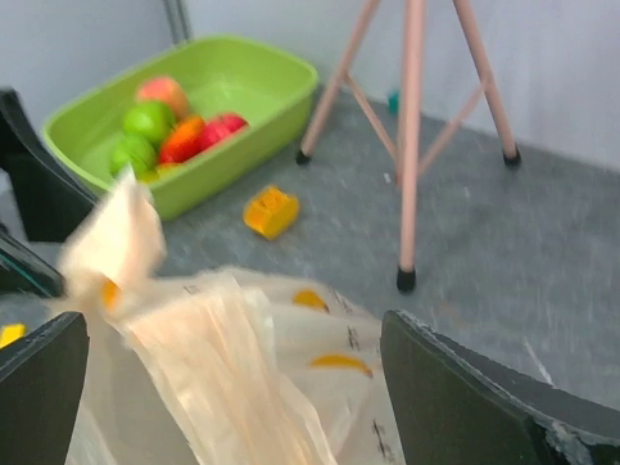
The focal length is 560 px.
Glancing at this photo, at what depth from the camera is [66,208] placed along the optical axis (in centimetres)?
33.2

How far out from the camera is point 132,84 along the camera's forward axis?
33.16 inches

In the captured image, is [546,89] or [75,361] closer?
[75,361]

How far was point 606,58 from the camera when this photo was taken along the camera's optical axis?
0.649 metres

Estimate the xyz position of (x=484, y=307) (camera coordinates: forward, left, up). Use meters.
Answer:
(0.576, -0.172, -0.076)

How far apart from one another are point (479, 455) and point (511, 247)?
0.573 meters

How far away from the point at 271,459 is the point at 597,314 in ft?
1.416

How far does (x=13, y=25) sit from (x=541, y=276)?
78.4cm

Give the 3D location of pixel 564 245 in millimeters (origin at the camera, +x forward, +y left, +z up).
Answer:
(629, -268, -15)

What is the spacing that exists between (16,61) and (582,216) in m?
0.802

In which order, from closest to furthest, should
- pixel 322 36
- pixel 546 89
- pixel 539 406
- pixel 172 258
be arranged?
pixel 539 406, pixel 172 258, pixel 546 89, pixel 322 36

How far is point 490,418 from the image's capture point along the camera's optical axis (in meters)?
0.089

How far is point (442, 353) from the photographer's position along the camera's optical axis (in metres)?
0.111

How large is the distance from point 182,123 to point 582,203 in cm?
51.0

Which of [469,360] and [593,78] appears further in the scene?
[593,78]

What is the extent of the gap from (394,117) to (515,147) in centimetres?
18.7

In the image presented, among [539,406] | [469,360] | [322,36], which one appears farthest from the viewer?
[322,36]

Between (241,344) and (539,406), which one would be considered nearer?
(539,406)

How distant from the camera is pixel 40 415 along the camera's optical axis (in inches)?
4.14

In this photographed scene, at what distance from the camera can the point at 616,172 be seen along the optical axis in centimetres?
70.6

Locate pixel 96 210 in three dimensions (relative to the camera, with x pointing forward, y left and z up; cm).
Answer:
(32.8, 13.1, 1.4)

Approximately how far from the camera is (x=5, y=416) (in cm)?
8.9

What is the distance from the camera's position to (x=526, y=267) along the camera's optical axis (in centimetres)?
60.9
